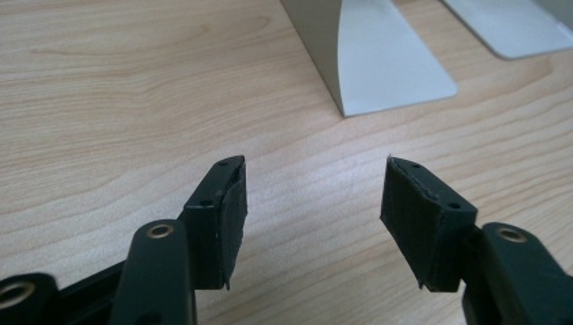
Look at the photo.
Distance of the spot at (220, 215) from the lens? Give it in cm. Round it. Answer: 7 centimeters
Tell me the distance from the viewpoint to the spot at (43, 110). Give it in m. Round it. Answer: 0.14 meters
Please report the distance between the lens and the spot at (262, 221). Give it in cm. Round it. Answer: 13 centimeters
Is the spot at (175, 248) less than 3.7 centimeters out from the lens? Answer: No
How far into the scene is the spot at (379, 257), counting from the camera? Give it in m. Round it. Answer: 0.12 meters
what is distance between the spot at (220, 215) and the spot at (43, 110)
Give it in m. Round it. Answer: 0.13 meters
